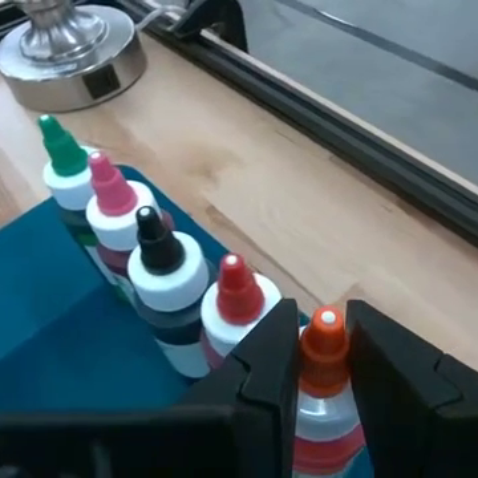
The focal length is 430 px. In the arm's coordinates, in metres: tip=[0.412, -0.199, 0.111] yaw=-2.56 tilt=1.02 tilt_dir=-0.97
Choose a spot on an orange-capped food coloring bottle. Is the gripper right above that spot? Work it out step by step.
Orange-capped food coloring bottle: pixel (321, 379)
Where the gripper would land: (312, 437)
Error right in the picture: about -0.002 m
Error up in the picture: about -0.017 m (measured parallel to the ground, though from here the point appears above the landing spot)
Picture right, in the arm's axes = (cos(yaw), sin(yaw)) = (cos(-2.56), sin(-2.56)) = (-0.836, -0.549)
Picture up, in the arm's axes = (-sin(yaw), cos(yaw)) = (0.549, -0.836)
Move = error right * picture right + error up * picture up = -0.002 * (-0.836, -0.549) + (-0.017) * (0.549, -0.836) = (-0.008, 0.015) m
Target = tip + move = (0.412, -0.199) + (-0.008, 0.015) = (0.404, -0.184) m
Distance to move = sqrt((-0.008)^2 + 0.015^2) = 0.017 m
Lined up (within 0.02 m)? 0.017 < 0.02, so yes
